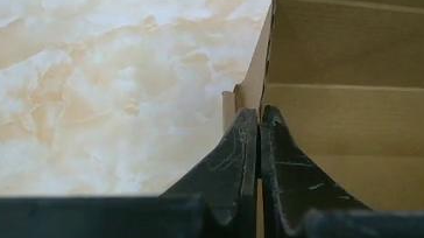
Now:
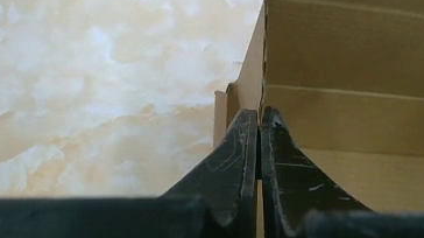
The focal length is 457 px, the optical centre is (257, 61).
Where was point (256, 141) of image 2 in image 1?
on the gripper
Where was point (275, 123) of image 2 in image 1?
on the gripper
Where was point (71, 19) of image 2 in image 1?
out of view
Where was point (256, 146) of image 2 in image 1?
on the gripper
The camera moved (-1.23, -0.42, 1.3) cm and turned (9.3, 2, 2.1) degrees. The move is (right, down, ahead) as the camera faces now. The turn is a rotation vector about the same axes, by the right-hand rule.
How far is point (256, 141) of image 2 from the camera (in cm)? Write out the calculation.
Same point in image 1: it moves with the camera, so can't triangulate
Estimated depth ≈ 11.3 cm
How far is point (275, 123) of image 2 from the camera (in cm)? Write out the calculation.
Same point in image 1: it moves with the camera, so can't triangulate
Estimated depth ≈ 12.8 cm
